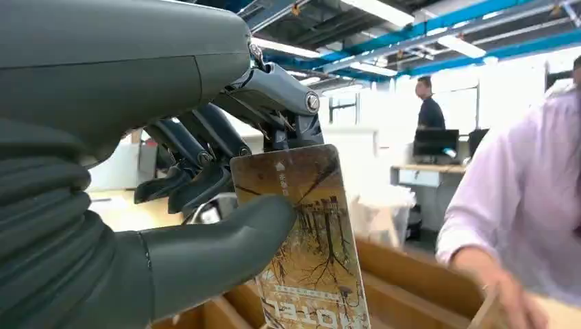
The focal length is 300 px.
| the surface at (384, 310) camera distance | 19 centimeters |
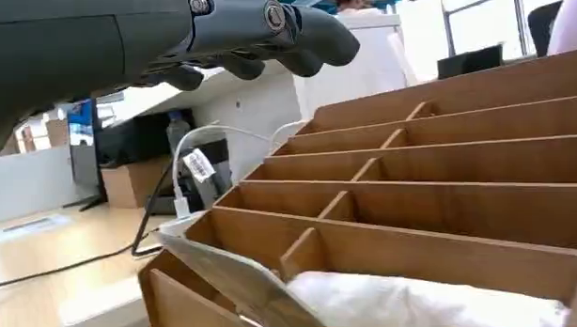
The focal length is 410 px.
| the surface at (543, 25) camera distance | 84 centimeters |
